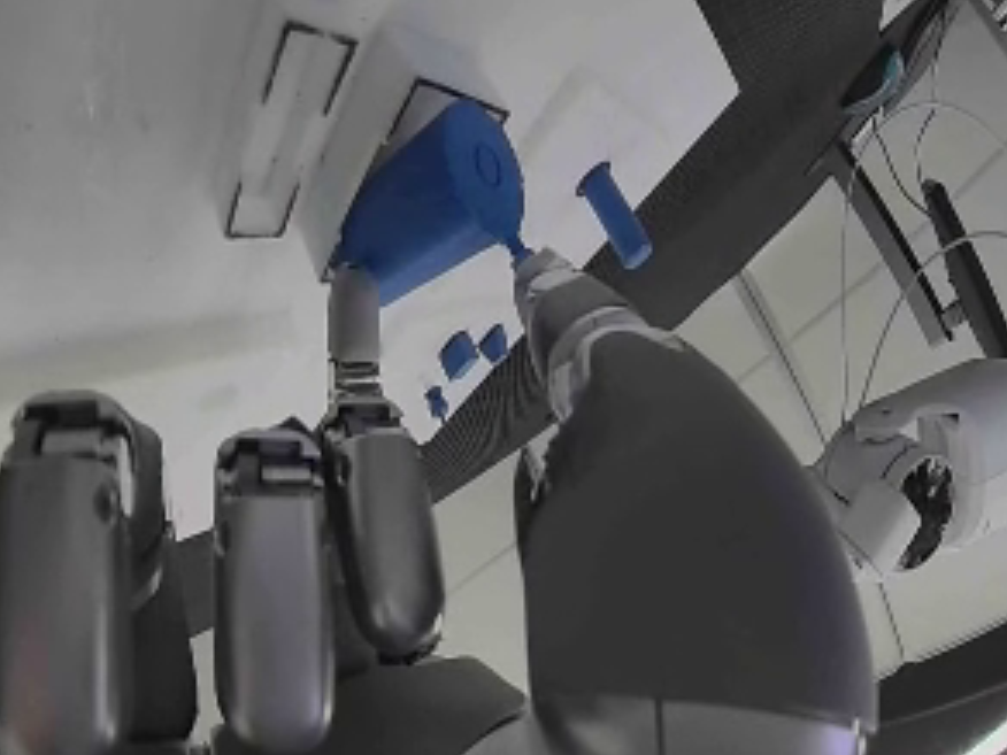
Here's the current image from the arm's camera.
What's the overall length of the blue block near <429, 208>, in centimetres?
5.4 centimetres, roughly.
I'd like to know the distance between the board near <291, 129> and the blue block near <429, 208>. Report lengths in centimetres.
That's roughly 4.0 centimetres.
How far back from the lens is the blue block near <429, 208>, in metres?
0.119 metres.
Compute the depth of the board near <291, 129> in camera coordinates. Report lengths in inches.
4.1 inches, roughly.
